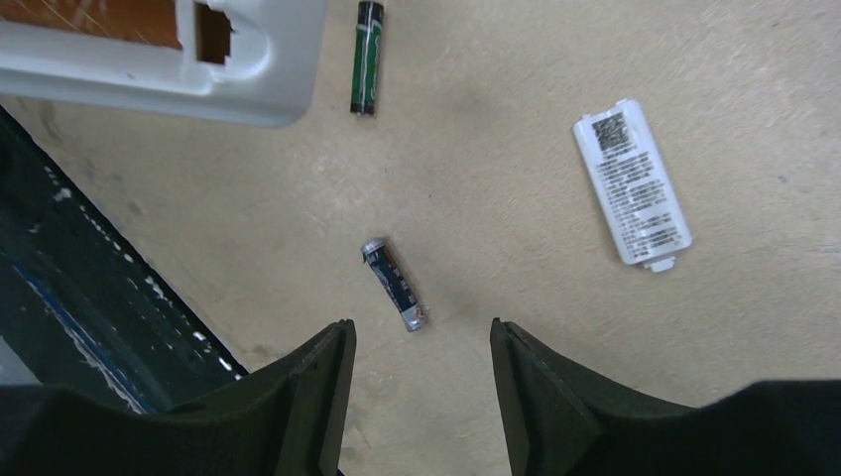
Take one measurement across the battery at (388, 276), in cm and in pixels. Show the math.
Physical span ≈ 4.3 cm
Endpoints: (369, 240), (417, 329)
Span in pixels = √((417 - 369)² + (329 - 240)²) = 101 px
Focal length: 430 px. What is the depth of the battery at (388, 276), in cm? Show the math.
Distance from the camera = focal length · physical span / span in pixels = 430 · 4.3 / 101 = 18.3 cm
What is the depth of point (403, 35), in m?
0.17
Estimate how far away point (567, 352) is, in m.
0.17
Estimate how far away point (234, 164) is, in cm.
20.3
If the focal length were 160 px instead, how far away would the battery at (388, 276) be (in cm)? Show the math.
Distance from the camera = focal length · physical span / span in pixels = 160 · 4.3 / 101 = 6.8 cm
